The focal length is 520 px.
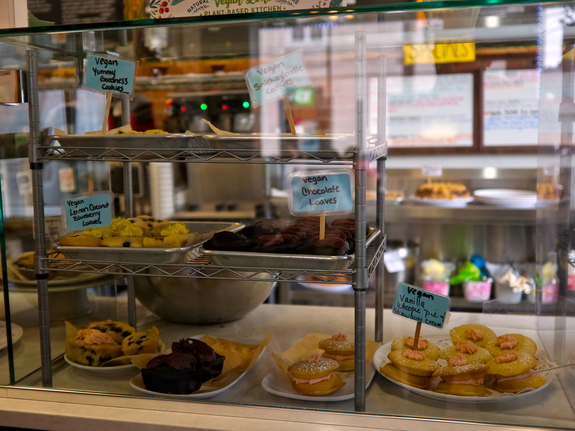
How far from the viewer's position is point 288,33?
2.99m

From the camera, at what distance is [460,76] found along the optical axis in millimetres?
3178

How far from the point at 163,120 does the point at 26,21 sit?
1.71 m

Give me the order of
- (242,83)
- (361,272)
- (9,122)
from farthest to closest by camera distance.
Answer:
1. (242,83)
2. (9,122)
3. (361,272)

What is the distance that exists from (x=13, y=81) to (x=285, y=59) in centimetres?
62

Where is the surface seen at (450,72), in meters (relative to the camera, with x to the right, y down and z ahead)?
(0.94, -0.82, 3.03)

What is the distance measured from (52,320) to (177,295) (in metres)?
0.33

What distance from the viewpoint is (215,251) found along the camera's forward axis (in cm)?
111

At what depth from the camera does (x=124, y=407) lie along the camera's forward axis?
1.11m

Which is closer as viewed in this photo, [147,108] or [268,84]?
[268,84]

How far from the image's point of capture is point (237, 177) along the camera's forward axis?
336cm

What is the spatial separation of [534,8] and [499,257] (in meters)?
2.13

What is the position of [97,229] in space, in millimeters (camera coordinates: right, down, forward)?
(-464, 33, 1259)

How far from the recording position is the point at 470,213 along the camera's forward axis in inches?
115

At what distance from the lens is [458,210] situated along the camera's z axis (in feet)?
9.68

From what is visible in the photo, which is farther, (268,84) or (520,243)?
(520,243)

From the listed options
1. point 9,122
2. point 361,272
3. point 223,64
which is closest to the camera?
point 361,272

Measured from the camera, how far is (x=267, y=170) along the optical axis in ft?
10.8

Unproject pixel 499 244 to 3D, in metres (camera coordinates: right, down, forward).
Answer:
(1.20, 0.16, 2.98)

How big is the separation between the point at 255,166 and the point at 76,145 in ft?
7.17

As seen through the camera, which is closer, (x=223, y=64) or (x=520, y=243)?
(x=223, y=64)

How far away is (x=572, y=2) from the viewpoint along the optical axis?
3.32 feet

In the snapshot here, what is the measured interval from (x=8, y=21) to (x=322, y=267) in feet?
4.03
